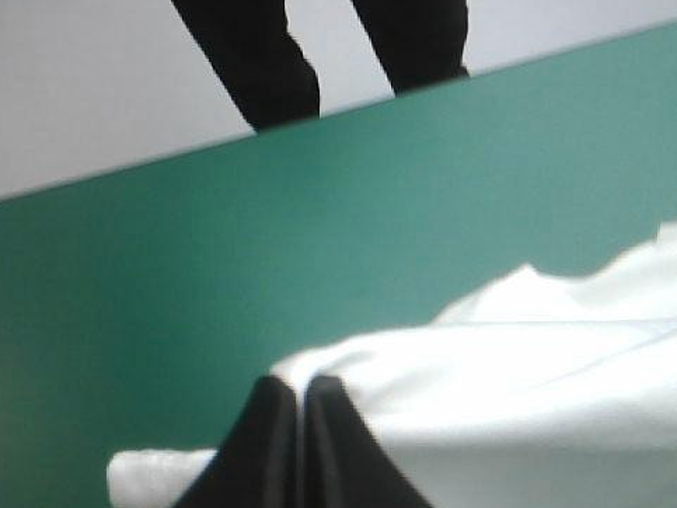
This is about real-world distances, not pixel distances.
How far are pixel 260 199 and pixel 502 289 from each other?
6.28 inches

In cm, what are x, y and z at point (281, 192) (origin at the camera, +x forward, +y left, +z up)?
(44.3, 3.7, 3.9)

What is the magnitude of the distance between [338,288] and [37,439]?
0.595 ft

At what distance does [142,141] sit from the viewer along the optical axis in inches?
62.05

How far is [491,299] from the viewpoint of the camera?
15.02 inches

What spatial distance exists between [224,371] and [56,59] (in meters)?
1.623

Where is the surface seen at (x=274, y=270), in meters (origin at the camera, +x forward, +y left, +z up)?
(0.411, 0.038, -0.010)

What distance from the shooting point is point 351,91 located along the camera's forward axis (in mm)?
1529

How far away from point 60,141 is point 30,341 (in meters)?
1.328

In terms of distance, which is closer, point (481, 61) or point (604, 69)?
point (604, 69)

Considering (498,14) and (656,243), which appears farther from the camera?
(498,14)

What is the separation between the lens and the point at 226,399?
0.367 meters

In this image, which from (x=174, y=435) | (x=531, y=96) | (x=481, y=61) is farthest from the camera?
(x=481, y=61)

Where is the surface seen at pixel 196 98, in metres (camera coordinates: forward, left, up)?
(1.639, 0.339, 0.372)

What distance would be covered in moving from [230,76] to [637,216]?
785 mm

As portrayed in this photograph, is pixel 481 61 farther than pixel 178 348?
Yes

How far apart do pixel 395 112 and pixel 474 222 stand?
10.4 centimetres

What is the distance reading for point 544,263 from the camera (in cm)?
40.4

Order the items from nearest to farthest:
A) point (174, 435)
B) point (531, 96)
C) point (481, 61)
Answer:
1. point (174, 435)
2. point (531, 96)
3. point (481, 61)

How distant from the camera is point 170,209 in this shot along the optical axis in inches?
17.36

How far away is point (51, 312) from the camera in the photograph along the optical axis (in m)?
0.403

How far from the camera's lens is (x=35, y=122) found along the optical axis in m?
1.629

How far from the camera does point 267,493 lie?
81mm
